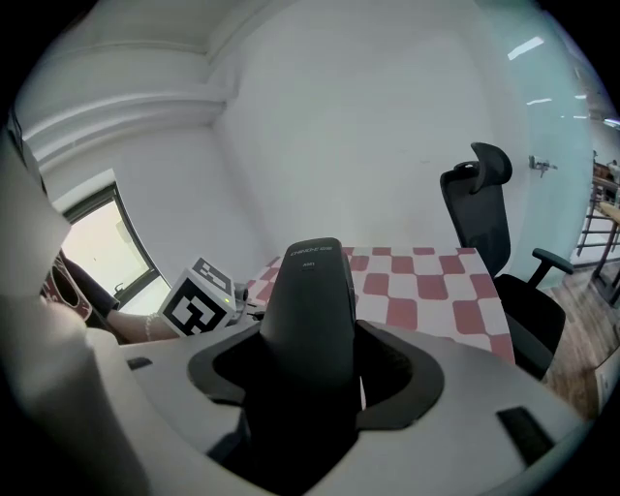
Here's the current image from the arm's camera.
Where along the depth axis is pixel 305,177, counting from the camera?
Answer: Roughly 103.5 centimeters.
Find the depth of the handset at 310,310.
Answer: Roughly 9.4 centimeters.
nearer the camera? pixel 273,313 or pixel 244,247
Answer: Pixel 273,313.
How far away from the viewer does pixel 244,253 sit?
Answer: Roughly 147.8 centimeters.
How far away does pixel 198,232 sit from the point where this was shot?
Answer: Roughly 108.0 centimeters.
How much distance separates the camera from pixel 408,255?
Answer: Roughly 41.6 centimeters.
is the camera less than 10 centimeters away from pixel 304,351
Yes or no?
Answer: Yes.
